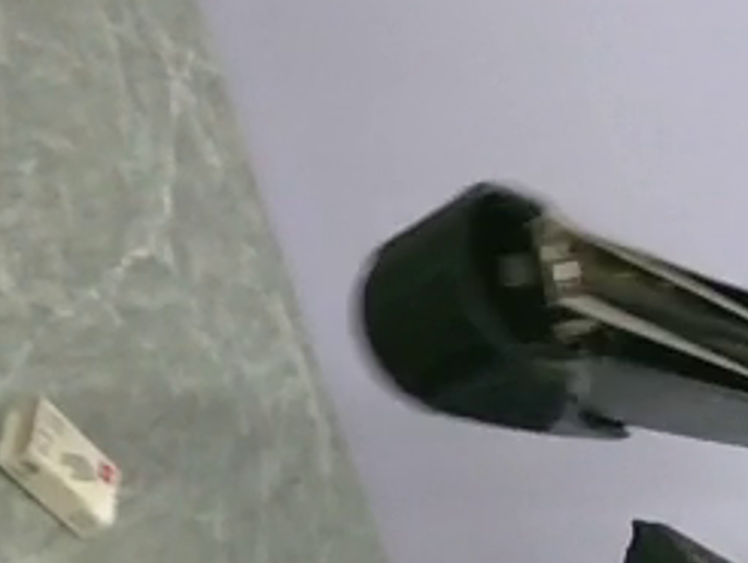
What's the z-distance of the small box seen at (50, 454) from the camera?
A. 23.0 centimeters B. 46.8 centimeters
B.
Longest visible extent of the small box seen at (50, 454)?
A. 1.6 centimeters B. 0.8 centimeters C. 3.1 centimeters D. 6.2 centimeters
D.
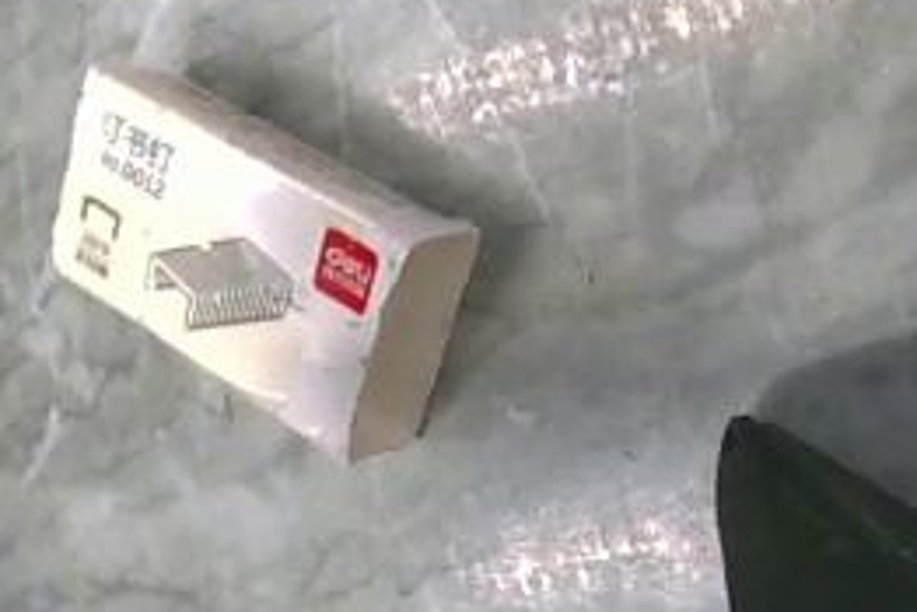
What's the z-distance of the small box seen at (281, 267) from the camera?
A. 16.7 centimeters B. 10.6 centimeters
A.
